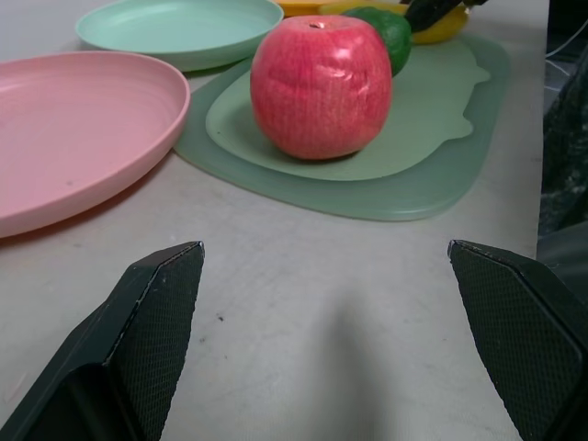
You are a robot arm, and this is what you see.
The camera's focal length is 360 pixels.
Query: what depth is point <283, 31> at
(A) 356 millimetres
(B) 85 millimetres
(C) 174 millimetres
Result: C
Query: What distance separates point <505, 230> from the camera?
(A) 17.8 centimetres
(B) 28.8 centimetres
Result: A
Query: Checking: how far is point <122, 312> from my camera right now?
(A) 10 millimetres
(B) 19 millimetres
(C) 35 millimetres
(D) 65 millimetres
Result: D
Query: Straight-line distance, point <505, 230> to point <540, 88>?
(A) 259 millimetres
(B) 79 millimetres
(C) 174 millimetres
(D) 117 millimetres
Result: C
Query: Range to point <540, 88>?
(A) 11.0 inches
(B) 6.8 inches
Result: A
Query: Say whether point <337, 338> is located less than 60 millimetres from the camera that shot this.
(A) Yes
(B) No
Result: B
